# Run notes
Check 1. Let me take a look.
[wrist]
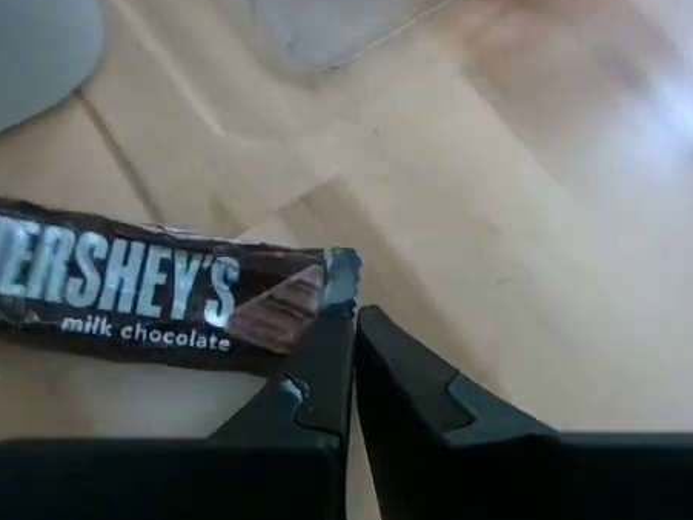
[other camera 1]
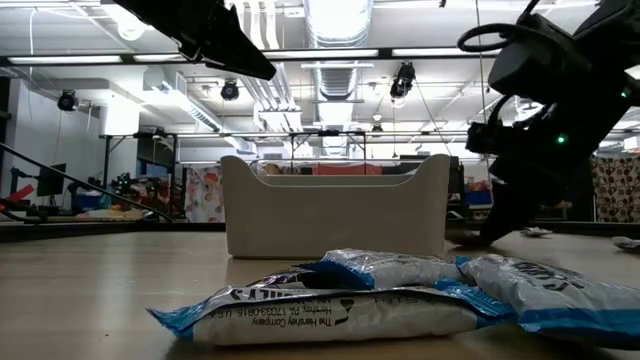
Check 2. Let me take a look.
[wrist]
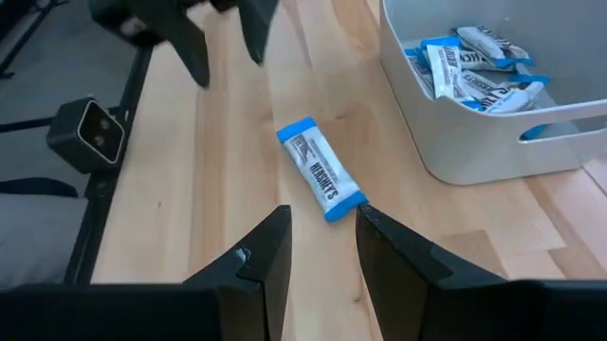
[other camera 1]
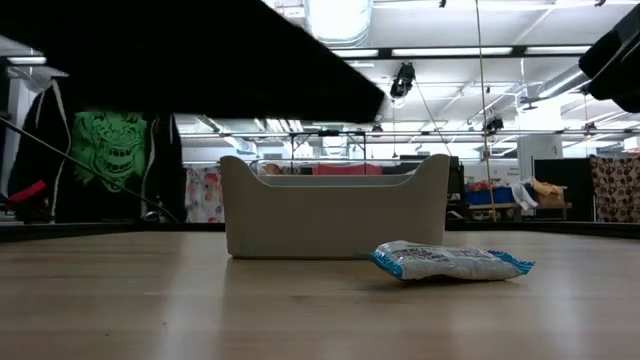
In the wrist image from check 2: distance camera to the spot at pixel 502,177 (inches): 8.5
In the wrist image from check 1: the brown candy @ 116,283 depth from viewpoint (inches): 3.8
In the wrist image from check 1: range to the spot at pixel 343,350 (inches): 3.3
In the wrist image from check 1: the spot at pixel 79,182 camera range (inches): 4.4
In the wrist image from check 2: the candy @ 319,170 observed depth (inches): 9.0
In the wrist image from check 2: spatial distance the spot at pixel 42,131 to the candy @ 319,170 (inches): 75.0
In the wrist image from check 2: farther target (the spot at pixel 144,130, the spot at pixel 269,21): spot at pixel 144,130
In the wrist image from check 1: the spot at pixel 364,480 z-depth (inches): 4.1
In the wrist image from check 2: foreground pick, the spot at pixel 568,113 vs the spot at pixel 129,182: spot at pixel 568,113
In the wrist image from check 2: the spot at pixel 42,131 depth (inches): 61.7
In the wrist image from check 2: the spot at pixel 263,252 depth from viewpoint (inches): 2.8
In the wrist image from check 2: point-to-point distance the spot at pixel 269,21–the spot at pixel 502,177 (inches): 7.9
